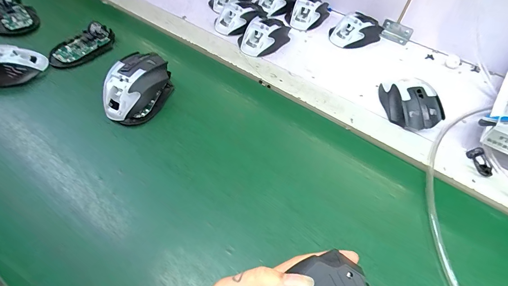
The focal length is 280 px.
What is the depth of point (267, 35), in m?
0.508
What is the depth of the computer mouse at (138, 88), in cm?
41.2
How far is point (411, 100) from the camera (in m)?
0.415
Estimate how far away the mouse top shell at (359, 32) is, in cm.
55.6
